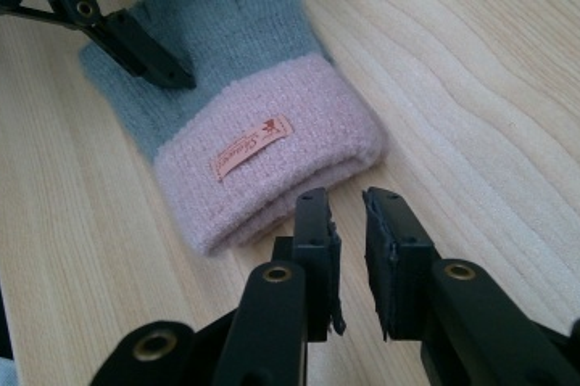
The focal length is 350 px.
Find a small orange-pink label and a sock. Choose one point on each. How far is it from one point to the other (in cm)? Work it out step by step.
Small orange-pink label: at (273, 131), depth ~ 13.6 cm
Sock: at (271, 87), depth ~ 14.6 cm
Gap across the image ~ 2.0 cm
Depth gap = 14.6 - 13.6 = 1.0 cm
Distance = sqrt(gap across the image**2 + depth gap**2) = sqrt(2.0**2 + 1.0**2) = 2.2 cm
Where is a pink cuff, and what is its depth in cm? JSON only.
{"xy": [227, 209], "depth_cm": 13.0}
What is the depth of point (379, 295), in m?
0.085
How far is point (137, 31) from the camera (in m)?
0.154
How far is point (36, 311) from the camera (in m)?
0.160
